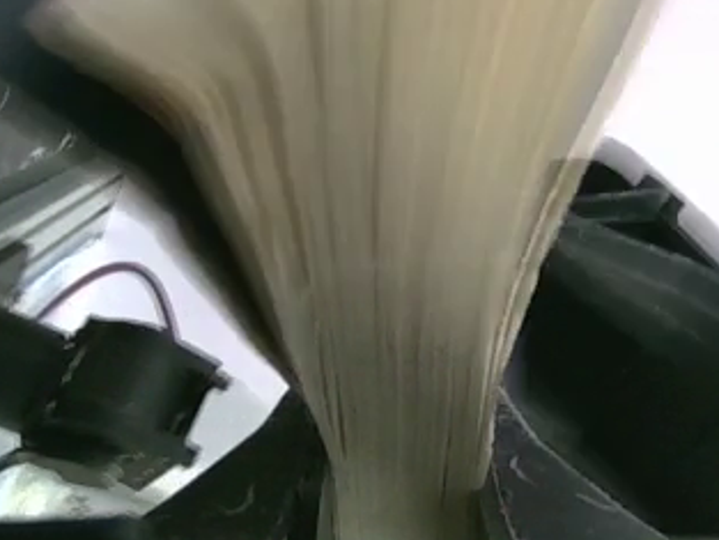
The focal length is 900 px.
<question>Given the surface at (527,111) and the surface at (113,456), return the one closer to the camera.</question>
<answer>The surface at (527,111).</answer>
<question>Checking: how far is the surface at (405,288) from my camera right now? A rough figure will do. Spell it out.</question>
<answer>Ninety-five millimetres.</answer>
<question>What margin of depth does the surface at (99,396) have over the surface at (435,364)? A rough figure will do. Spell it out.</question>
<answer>Three hundred eighty-one millimetres.</answer>
